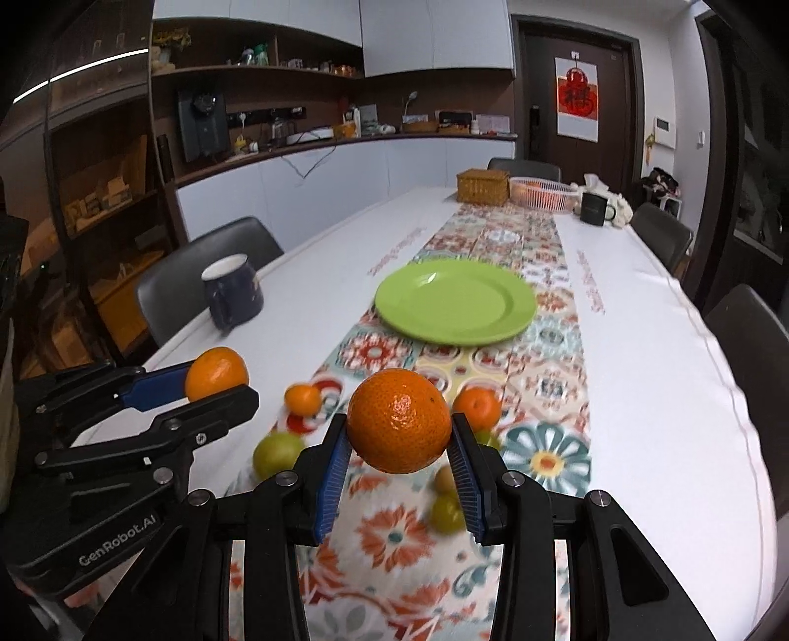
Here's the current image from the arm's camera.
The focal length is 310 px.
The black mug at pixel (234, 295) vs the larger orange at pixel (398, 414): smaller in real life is the larger orange.
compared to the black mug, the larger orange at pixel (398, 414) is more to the right in this shot.
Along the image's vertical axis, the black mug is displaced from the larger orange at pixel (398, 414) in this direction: up.
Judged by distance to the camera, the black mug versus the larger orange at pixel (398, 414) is farther.
